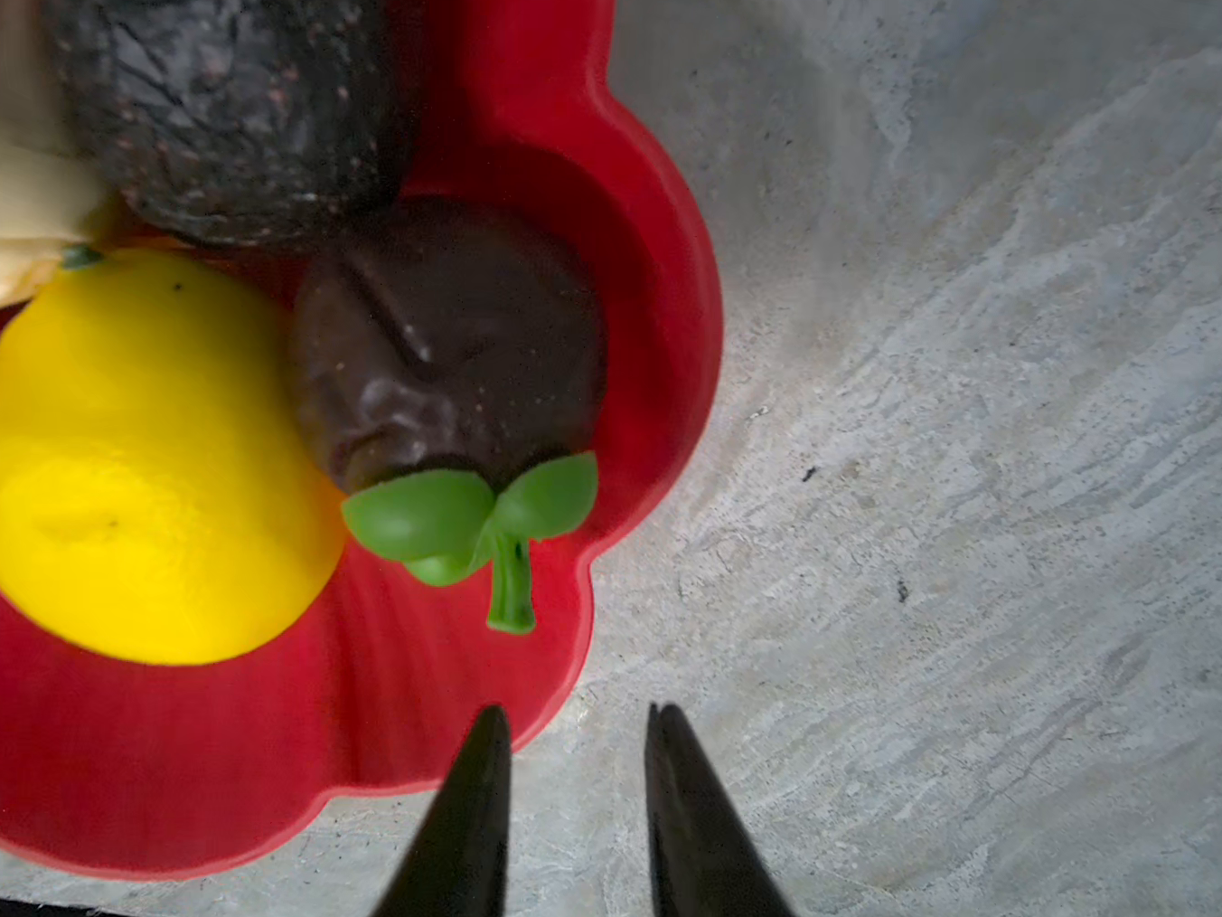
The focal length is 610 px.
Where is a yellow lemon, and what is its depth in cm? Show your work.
Pixel: (145, 502)
Opposite edges: (72, 268), (198, 663)
Span in the image = sqrt((198 - 72)**2 + (663 - 268)**2) = 415 px
Physical span ~ 7.3 cm
Distance from the camera = focal length * physical span / span in the image = 610 * 7.3 / 415 = 10.7 cm
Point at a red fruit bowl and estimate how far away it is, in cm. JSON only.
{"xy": [121, 770], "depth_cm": 15.8}
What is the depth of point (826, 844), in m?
0.258
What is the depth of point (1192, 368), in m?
0.194
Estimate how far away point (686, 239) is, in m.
0.111
